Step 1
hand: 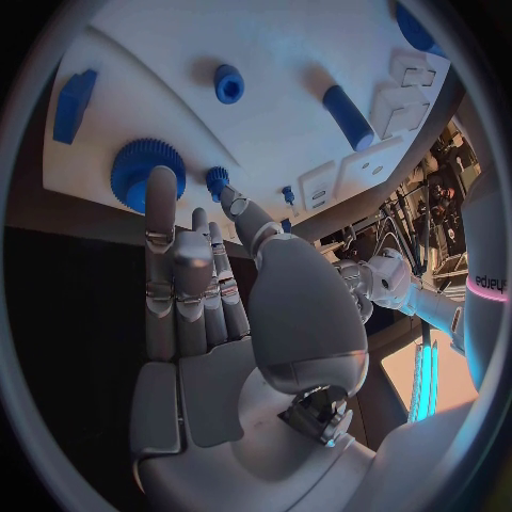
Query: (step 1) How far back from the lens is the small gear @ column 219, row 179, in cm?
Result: 11.4 cm.
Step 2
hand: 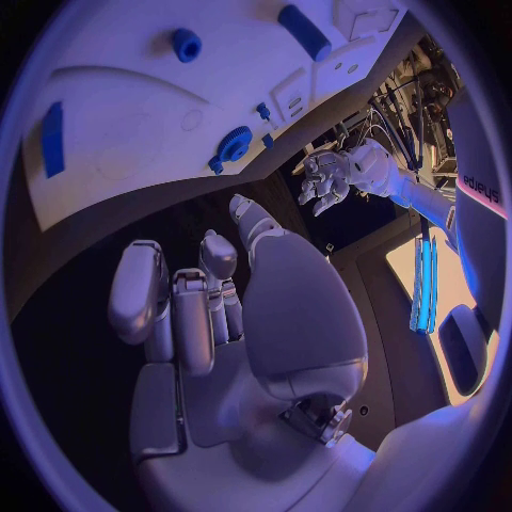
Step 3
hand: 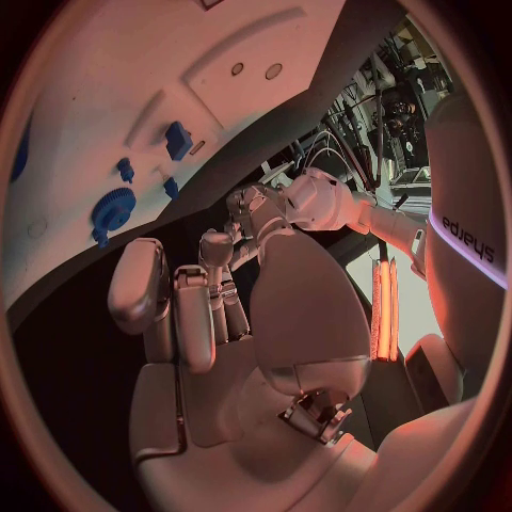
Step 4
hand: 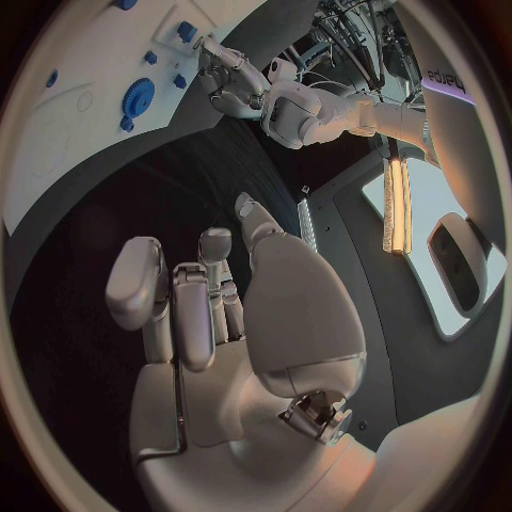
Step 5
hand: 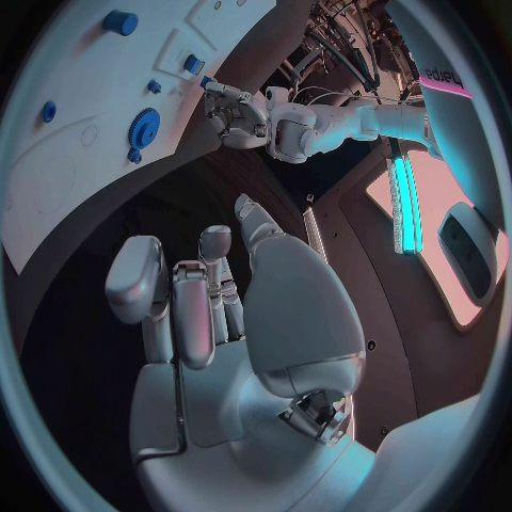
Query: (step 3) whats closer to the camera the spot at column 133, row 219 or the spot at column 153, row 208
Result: The spot at column 133, row 219.
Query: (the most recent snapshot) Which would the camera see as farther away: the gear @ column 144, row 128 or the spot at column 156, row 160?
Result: The spot at column 156, row 160.
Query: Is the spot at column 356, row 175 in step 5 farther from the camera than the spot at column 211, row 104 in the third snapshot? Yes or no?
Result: Yes.
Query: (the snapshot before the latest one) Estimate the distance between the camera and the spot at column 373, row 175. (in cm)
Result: 179.9 cm.
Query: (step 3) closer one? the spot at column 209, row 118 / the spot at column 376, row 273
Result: The spot at column 209, row 118.
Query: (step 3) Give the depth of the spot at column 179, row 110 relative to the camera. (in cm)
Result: 9.4 cm.
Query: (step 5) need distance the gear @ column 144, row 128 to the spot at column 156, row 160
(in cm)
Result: 13.1 cm.
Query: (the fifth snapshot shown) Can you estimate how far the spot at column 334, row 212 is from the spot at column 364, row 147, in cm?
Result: 141.6 cm.
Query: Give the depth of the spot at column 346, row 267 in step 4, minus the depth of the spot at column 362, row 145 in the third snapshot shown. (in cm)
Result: 110.4 cm.
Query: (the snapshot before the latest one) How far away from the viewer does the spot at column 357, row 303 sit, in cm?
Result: 130.0 cm.
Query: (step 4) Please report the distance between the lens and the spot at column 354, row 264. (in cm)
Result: 151.5 cm.
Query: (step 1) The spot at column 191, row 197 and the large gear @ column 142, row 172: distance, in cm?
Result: 6.9 cm.
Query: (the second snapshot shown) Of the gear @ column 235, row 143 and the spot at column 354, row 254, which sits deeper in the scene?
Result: The spot at column 354, row 254.
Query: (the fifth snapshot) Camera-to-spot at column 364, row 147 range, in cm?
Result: 206.9 cm.
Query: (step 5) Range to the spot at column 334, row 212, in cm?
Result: 225.5 cm.
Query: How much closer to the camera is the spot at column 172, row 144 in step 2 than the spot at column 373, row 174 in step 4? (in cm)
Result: 170.0 cm.
